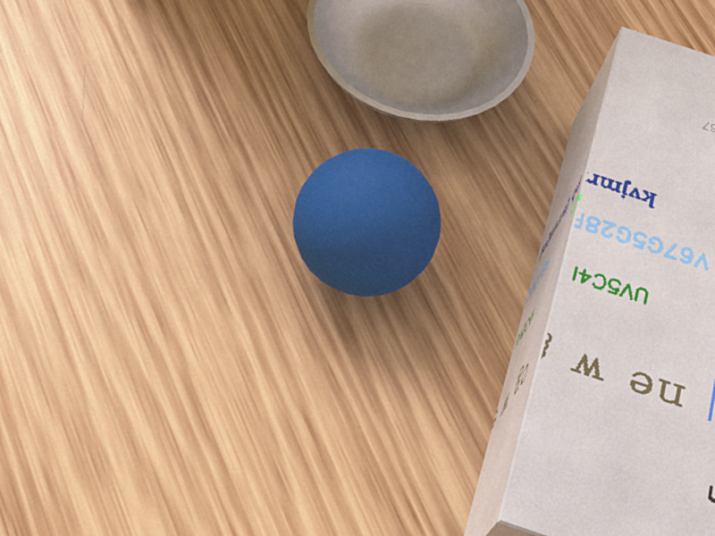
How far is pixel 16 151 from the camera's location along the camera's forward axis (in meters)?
0.479

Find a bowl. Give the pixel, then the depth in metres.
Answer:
(424,54), 0.524 metres

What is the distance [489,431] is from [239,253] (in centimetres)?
12.1

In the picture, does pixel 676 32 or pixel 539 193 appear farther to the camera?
pixel 676 32

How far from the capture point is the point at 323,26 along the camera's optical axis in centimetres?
51.0

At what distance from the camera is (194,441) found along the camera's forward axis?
432mm

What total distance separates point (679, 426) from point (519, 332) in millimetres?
91

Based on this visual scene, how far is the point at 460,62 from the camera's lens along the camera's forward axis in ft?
1.719

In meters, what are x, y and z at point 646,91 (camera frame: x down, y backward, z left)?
(-0.067, -0.447, -0.110)

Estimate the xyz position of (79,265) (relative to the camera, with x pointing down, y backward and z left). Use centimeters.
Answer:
(-0.1, -45.9, 10.8)

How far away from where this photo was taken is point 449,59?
52.4 centimetres

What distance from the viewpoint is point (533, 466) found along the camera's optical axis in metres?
0.372

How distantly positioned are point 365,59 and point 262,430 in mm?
176

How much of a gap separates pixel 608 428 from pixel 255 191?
0.594ft

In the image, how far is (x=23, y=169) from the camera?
47.6cm

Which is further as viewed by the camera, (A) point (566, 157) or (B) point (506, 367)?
(A) point (566, 157)

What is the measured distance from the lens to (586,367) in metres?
0.390

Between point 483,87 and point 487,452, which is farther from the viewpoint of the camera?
point 483,87
